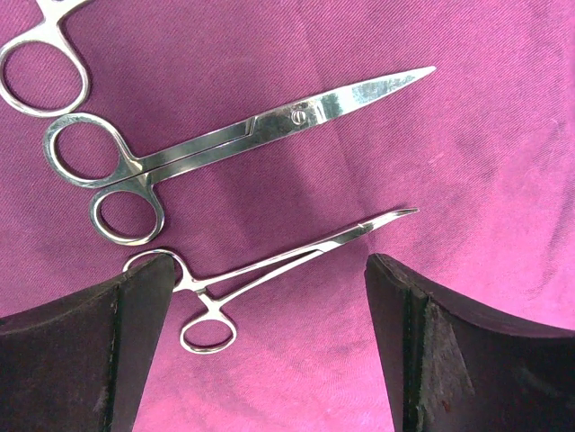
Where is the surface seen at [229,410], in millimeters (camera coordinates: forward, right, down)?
(202, -34, 110)

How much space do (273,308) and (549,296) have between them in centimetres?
13.7

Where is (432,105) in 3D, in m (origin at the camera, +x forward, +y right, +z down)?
(0.124, 0.051, -0.040)

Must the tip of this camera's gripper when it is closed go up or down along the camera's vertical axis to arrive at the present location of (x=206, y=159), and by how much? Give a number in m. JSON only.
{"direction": "up", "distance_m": 0.038}

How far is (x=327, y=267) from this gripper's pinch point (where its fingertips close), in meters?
0.027

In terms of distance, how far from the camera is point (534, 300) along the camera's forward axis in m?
0.175

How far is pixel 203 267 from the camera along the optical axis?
152mm

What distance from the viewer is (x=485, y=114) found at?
12.7 cm

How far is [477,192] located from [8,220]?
184 mm

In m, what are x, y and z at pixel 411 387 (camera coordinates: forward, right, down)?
(0.099, 0.035, 0.047)

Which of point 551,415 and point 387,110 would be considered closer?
point 551,415

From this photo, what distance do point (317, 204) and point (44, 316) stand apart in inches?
3.74

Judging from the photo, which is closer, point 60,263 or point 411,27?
point 411,27

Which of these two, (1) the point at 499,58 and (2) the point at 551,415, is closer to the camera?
(2) the point at 551,415

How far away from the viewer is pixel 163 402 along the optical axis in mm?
194

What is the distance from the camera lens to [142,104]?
118 mm

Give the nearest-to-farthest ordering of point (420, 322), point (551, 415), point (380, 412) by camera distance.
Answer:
point (551, 415), point (420, 322), point (380, 412)

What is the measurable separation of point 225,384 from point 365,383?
3.07 inches

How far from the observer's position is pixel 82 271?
0.483 ft

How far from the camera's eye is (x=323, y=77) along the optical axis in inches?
4.63

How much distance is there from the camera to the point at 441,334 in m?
0.081

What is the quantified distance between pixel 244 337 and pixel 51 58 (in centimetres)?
13.7

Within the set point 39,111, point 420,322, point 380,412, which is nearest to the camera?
point 420,322

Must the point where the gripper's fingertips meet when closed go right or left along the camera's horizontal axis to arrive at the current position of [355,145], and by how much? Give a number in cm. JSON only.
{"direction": "right", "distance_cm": 3.3}

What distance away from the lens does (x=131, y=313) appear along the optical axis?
0.343ft

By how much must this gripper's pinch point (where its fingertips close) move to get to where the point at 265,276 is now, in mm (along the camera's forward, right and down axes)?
(7, -2, 8)

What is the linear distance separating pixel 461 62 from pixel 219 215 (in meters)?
0.102
